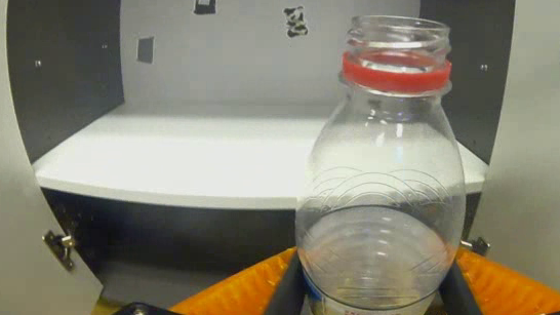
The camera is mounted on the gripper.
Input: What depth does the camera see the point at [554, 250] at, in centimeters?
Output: 18.8 centimeters
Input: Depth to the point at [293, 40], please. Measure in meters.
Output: 0.488 meters
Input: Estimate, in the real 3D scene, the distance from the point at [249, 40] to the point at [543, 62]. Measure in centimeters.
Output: 42.0 centimeters
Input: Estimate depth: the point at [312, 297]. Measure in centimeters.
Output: 13.3 centimeters
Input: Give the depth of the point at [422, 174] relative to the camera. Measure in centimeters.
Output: 9.0 centimeters
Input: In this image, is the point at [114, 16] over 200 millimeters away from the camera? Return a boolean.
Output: true
